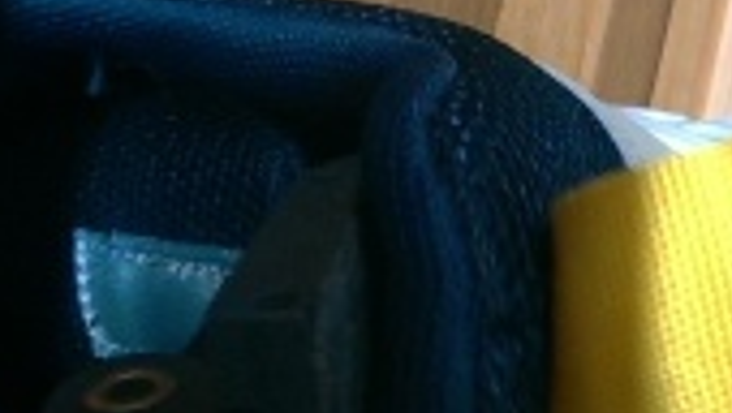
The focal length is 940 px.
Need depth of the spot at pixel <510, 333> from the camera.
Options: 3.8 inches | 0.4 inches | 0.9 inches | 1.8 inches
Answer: 3.8 inches
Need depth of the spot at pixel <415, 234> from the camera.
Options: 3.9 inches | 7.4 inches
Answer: 3.9 inches
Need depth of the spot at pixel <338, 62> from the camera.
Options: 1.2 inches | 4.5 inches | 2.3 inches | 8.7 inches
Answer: 4.5 inches
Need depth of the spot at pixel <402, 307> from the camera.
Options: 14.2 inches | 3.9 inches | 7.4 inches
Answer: 3.9 inches
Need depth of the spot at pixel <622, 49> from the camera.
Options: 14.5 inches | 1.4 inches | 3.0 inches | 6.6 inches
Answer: 14.5 inches
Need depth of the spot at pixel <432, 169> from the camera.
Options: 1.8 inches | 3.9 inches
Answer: 3.9 inches
